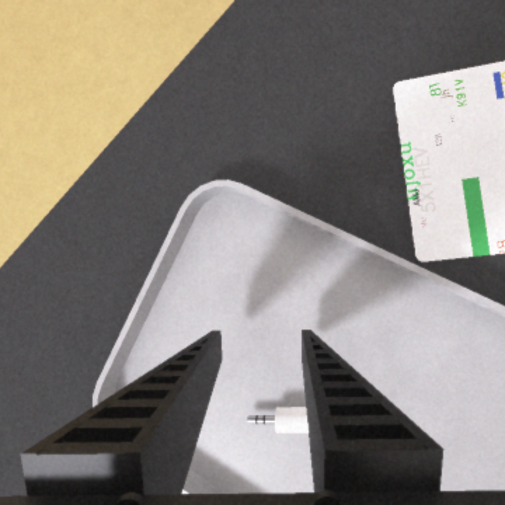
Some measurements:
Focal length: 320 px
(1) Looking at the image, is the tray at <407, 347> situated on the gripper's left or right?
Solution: Right.
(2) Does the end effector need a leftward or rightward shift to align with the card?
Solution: Right.
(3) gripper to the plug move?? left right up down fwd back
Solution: Right: 1.0 centimeters; down: 3.4 centimeters; back: 0.3 centimeters.
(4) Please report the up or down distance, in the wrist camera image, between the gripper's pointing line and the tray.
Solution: Down: 0.3 centimeters.
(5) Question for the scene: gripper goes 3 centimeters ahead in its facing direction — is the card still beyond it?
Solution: No.
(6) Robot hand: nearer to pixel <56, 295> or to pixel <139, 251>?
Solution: Pixel <139, 251>.
